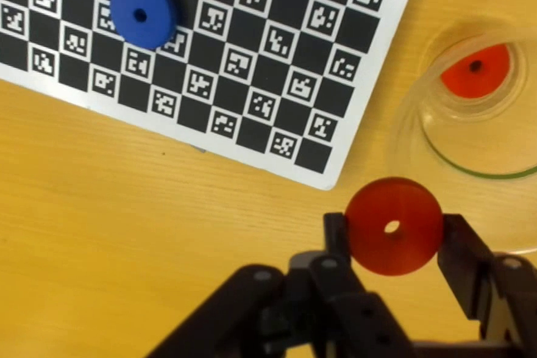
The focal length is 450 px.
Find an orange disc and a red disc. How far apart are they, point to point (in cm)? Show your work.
Orange disc: pixel (475, 77), depth ~ 25.5 cm
Red disc: pixel (394, 210), depth ~ 16.0 cm
Difference in the image plane ~ 9.4 cm
Depth difference = 25.5 - 16.0 = 9.5 cm
Distance = sqrt(difference in the image plane**2 + depth difference**2) = sqrt(9.4**2 + 9.5**2) = 13.4 cm
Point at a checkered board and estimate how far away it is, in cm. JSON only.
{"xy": [253, 88], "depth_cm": 27.1}
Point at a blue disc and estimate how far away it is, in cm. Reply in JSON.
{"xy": [142, 2], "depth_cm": 24.8}
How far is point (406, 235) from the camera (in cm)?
16.2
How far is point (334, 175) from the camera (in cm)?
28.9
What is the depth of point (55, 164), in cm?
34.9
